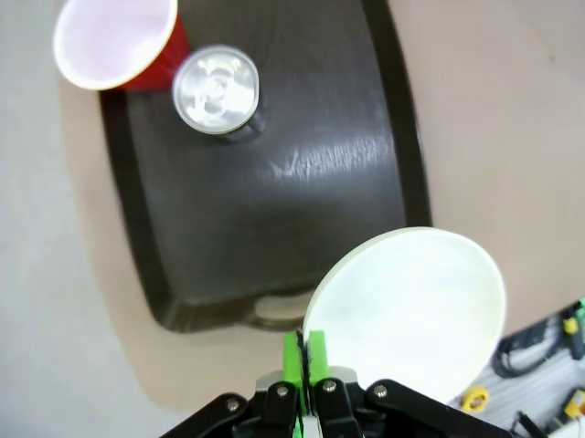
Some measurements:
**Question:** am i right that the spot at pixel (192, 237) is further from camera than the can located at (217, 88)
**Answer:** Yes.

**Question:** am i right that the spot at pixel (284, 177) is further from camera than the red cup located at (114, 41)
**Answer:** Yes.

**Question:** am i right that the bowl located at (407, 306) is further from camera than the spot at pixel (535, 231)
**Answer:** No.

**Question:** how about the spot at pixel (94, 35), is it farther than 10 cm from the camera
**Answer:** Yes.

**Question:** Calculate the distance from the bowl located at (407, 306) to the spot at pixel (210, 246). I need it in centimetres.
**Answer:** Approx. 21.0 cm.

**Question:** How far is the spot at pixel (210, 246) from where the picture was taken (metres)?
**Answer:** Approx. 0.320 m.

